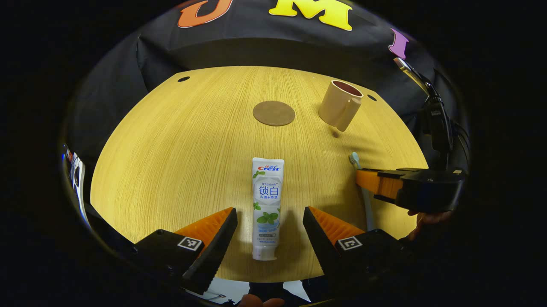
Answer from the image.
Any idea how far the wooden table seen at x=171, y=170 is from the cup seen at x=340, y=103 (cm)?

Just about 34.8 cm.

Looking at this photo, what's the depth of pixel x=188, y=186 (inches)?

The depth is 6.6 in.

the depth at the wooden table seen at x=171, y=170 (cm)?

The wooden table seen at x=171, y=170 sits about 17.6 cm away.

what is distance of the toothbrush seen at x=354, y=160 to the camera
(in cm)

Approximately 23.0 cm.

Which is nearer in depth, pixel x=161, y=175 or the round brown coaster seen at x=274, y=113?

Looks like pixel x=161, y=175.

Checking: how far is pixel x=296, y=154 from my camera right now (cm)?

22.7 cm from the camera.

